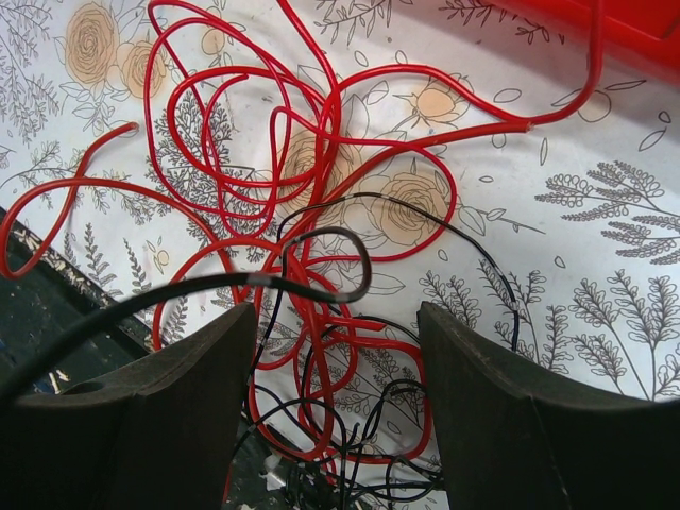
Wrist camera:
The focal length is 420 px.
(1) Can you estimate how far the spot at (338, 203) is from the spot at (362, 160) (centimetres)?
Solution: 1.9 centimetres.
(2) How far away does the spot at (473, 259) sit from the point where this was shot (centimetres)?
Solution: 14.5 centimetres.
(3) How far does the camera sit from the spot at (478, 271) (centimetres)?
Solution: 14.4 centimetres.
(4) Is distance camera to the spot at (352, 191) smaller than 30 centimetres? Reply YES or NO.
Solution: YES.
